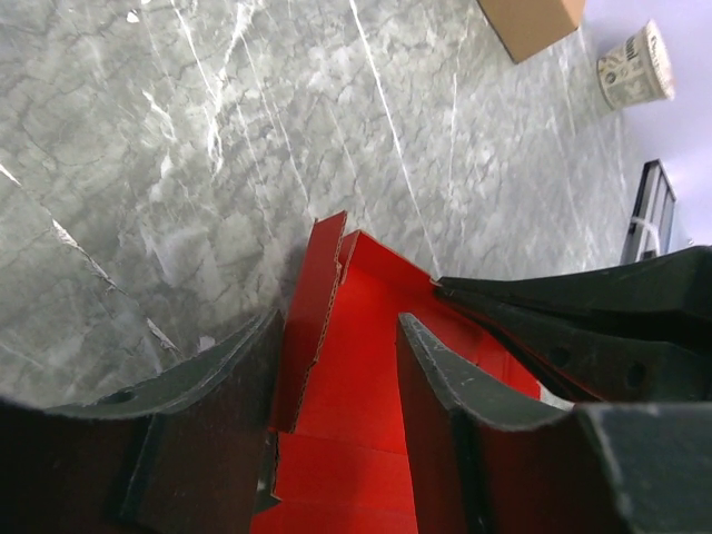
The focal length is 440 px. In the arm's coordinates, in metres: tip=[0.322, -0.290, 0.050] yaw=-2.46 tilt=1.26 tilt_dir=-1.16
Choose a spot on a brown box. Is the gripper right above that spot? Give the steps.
Brown box: pixel (527, 25)
Where the gripper would land: (282, 332)
Offset right in the picture ≈ 0.181 m
Offset up in the picture ≈ 0.251 m
Picture right, in the arm's axes = (cos(yaw), sin(yaw)) = (cos(-2.46), sin(-2.46)) = (-0.777, -0.630)
Picture up, in the arm's axes = (-sin(yaw), cos(yaw)) = (0.630, -0.777)
Move = offset right × picture right + offset up × picture up = 0.181 × (-0.777, -0.630) + 0.251 × (0.630, -0.777) = (0.017, -0.309) m
New position = tip + move = (0.322, -0.290) + (0.017, -0.309) = (0.339, -0.599) m
Distance to move = √(0.017² + (-0.309)²) = 0.309 m
Lined up (within 0.02 m)? 0.309 ≥ 0.02, so no
